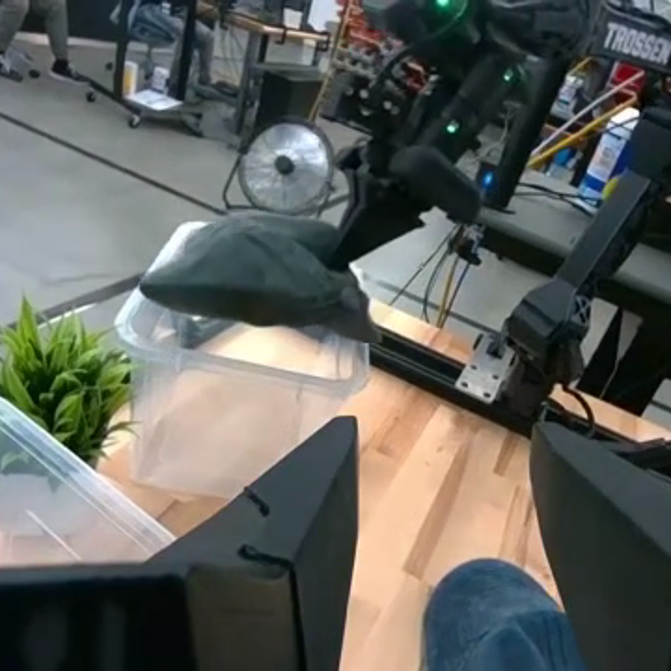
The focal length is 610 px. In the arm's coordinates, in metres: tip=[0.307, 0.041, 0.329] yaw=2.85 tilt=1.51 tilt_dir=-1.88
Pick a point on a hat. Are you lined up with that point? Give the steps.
Hat: pixel (254, 280)
Where the gripper would land, going straight down: below the image
Offset right in the image ≈ -0.084 m
Offset up in the image ≈ 0.311 m
Image right, in the arm's axes = (cos(yaw), sin(yaw)) = (cos(2.85), sin(2.85)) = (-0.958, 0.287)
Image up, in the arm's axes = (-sin(yaw), cos(yaw)) = (-0.287, -0.958)
Move = offset right × image right + offset up × image up = -0.084 × (-0.958, 0.287) + 0.311 × (-0.287, -0.958) = (-0.009, -0.322) m
Target = tip + move = (0.307, 0.041) + (-0.009, -0.322) = (0.298, -0.281) m
Distance to move = √((-0.009)² + (-0.322)²) = 0.322 m
Lined up (within 0.02 m)? 0.322 ≥ 0.02, so no
